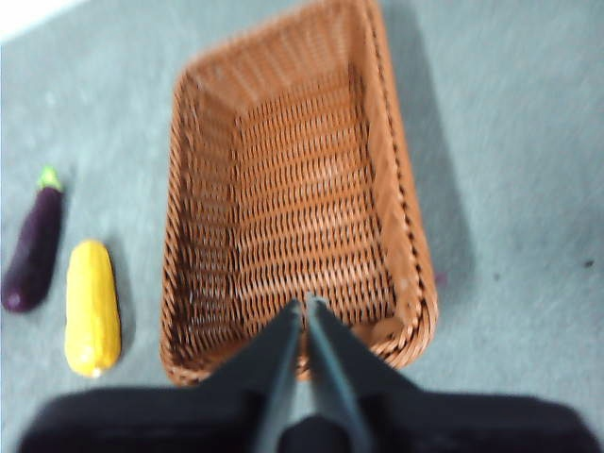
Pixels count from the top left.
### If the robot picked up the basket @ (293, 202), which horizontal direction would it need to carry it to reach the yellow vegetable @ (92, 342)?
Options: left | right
left

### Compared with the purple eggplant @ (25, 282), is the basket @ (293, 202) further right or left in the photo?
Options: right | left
right

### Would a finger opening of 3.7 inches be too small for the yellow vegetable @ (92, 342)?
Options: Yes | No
No

